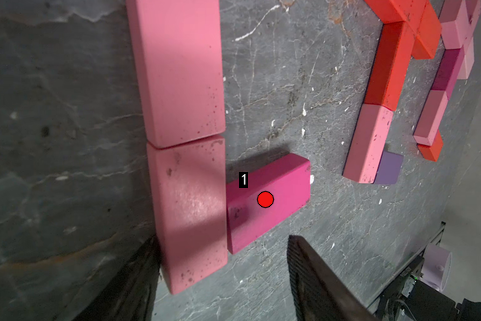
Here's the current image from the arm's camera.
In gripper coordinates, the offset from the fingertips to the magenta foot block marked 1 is 21 millimeters to the right, 11 millimeters up and 21 millimeters forward.
